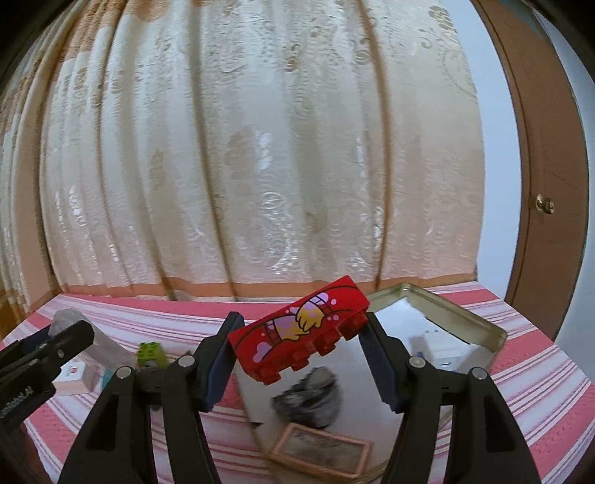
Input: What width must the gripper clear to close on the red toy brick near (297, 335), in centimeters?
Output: Approximately 2.4 cm
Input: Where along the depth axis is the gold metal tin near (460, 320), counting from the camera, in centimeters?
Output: Approximately 25.0 cm
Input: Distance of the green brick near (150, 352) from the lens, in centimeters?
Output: Approximately 21.5 cm
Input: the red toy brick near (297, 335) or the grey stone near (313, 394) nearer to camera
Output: The red toy brick
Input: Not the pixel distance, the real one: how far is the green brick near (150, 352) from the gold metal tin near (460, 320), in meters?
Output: Approximately 0.404 m
